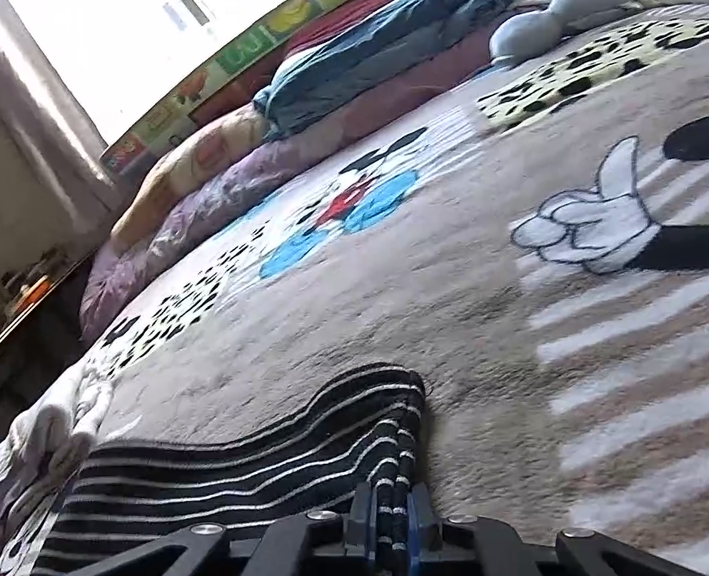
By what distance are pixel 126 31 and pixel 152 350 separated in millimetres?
1417

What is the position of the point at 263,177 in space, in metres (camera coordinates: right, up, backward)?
(-0.184, 0.227, -1.056)

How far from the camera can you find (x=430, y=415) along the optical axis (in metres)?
0.172

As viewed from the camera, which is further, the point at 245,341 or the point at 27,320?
the point at 27,320

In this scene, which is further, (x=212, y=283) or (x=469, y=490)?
(x=212, y=283)

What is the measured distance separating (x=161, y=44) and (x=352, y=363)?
1.631 meters

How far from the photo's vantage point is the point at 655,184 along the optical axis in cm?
20.4

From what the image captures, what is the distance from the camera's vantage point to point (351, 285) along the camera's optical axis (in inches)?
12.30

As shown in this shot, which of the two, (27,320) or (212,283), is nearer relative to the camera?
(212,283)

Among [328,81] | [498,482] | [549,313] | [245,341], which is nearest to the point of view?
[498,482]

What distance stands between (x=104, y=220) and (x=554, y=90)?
5.063 ft

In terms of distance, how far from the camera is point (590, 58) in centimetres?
48.8

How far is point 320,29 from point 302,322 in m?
1.181

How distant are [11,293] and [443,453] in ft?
7.162

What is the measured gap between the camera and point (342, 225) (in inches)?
18.34

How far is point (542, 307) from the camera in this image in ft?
0.605

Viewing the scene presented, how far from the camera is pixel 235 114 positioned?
1194mm

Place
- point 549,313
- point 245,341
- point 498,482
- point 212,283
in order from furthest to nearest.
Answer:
point 212,283 > point 245,341 > point 549,313 > point 498,482

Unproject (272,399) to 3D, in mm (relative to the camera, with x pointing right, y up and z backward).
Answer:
(-41, -54, -258)

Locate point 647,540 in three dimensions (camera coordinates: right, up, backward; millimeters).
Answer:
(61, -51, -90)

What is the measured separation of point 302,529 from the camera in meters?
0.085

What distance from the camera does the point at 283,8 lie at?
51.78 inches

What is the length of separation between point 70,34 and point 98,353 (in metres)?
1.282
